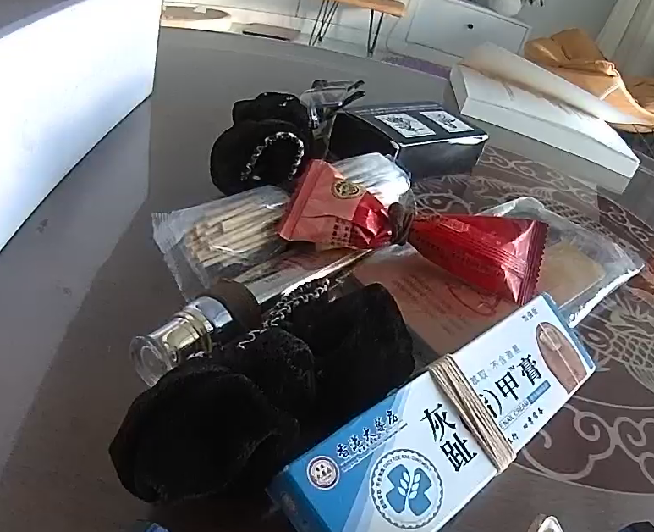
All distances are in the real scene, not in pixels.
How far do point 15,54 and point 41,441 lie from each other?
16.7 cm

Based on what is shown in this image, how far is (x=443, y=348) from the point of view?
0.700ft

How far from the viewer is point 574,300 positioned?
26.3cm

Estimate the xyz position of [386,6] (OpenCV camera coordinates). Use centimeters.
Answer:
(24.4, -127.5, 230.7)

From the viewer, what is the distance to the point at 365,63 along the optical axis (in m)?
0.582

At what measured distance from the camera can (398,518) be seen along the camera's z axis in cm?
13.4

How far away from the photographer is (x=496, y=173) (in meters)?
0.408

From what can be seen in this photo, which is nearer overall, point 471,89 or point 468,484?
point 468,484

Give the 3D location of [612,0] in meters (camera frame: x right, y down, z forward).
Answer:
(1.524, -1.619, 2.389)

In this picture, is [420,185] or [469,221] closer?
[469,221]

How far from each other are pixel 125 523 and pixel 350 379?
0.087 m

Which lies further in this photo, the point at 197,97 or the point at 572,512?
the point at 197,97

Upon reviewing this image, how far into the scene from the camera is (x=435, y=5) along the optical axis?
97.87 inches

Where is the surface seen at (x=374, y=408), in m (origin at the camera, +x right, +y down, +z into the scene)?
(0.014, 0.043, 0.152)

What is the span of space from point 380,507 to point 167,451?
0.200 ft

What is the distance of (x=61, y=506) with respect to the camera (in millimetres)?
141

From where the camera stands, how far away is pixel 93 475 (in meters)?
0.153

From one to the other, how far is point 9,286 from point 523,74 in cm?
50.7

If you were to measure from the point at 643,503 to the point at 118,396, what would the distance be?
225 millimetres

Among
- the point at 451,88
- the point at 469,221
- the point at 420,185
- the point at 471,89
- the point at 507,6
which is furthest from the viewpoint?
the point at 507,6

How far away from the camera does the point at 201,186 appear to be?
0.299m

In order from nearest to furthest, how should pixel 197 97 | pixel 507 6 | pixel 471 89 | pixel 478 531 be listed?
pixel 478 531
pixel 197 97
pixel 471 89
pixel 507 6

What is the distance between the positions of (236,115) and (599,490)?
0.290 m
